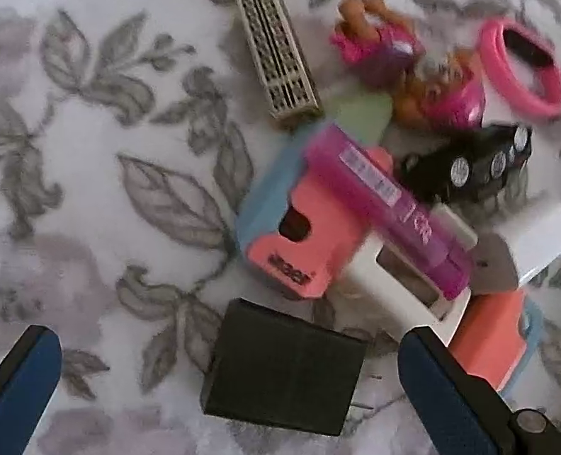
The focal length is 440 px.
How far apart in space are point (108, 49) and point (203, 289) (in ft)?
0.40

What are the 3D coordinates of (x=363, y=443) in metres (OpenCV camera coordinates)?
(0.038, 0.092, 0.168)

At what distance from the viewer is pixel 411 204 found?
0.16 m

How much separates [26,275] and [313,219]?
120mm

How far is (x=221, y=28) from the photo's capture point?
19.5cm

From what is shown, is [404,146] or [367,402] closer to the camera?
[367,402]

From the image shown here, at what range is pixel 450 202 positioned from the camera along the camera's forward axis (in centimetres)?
16.6

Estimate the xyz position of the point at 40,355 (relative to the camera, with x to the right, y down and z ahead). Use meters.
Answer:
(-0.059, 0.033, 0.094)

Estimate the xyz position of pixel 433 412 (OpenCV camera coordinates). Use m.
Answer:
(0.039, 0.045, 0.096)

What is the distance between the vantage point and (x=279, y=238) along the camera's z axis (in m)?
0.16

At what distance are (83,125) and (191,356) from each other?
11.0 cm

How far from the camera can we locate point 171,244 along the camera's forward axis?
0.563 ft

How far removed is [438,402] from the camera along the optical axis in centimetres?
9.4

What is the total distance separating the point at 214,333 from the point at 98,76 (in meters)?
0.13

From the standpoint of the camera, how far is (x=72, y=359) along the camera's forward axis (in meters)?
0.16

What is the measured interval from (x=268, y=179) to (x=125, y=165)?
6.1cm

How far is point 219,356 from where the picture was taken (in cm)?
13.9

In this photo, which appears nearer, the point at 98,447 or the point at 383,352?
the point at 98,447

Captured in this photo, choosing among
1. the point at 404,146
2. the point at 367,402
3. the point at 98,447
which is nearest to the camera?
the point at 98,447

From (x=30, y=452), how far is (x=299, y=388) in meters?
0.12

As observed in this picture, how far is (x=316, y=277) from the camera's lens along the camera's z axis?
15.7cm

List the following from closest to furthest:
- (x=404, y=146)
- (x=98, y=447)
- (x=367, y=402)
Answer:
(x=98, y=447), (x=367, y=402), (x=404, y=146)

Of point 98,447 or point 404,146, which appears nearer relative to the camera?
point 98,447
